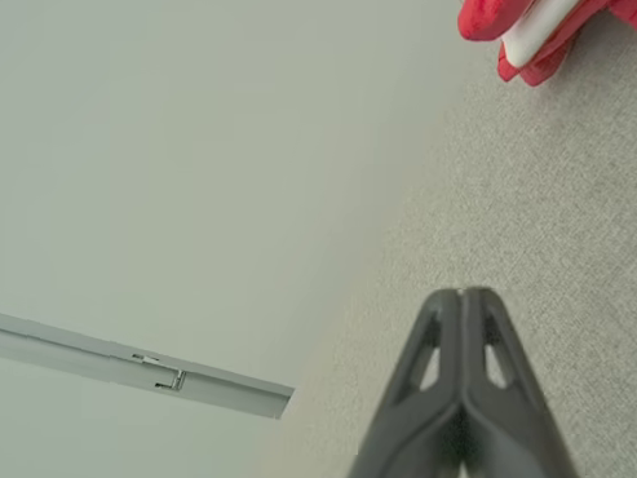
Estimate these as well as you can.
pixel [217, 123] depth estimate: 75 cm
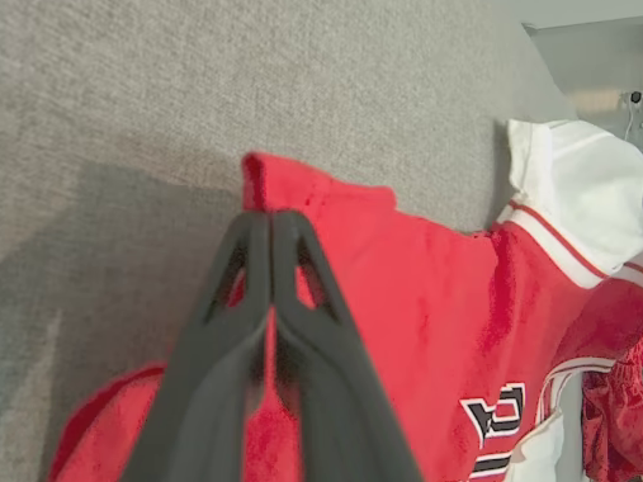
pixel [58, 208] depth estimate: 12 cm
